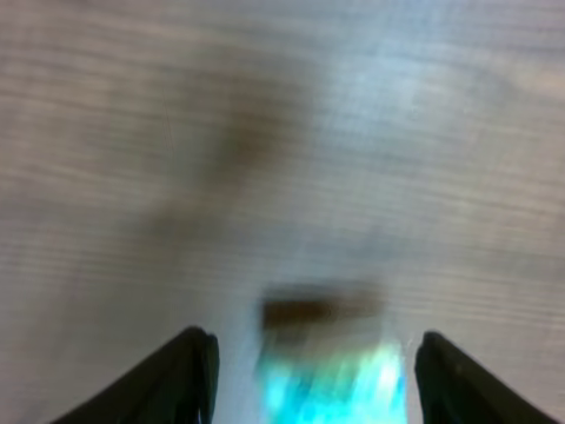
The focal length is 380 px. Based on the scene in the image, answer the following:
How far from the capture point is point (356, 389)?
0.441 ft

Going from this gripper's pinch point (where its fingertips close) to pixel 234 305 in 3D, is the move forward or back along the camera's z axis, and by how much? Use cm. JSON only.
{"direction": "forward", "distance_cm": 6.2}

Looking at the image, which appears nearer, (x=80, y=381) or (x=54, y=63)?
(x=54, y=63)

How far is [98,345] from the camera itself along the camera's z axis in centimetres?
16.2

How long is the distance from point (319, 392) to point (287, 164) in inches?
3.28

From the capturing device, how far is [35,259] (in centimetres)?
15.4

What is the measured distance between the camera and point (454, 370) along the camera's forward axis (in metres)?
0.071

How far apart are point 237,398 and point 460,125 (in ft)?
0.477

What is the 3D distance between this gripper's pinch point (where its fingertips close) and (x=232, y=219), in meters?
0.068

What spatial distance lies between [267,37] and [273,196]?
57mm

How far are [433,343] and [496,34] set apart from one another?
115 mm

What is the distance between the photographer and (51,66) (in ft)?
0.457

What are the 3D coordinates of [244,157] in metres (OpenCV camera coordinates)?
(-0.014, -0.020, 0.145)

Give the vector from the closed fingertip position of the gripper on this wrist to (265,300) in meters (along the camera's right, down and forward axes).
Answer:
(-0.014, 0.002, 0.062)

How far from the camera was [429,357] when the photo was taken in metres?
0.086

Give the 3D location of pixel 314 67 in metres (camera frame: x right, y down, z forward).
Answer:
(0.012, -0.052, 0.137)

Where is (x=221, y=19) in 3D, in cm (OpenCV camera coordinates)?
(-2.1, -6.7, 13.5)

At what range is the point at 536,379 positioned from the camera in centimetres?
16.2

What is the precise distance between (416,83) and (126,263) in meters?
0.130

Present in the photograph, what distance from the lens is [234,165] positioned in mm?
145

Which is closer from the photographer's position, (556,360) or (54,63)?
(54,63)

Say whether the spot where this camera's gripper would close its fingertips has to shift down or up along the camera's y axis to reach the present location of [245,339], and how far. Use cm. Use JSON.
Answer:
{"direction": "down", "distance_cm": 1.9}

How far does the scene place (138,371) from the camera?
72 mm

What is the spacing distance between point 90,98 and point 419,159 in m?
0.122
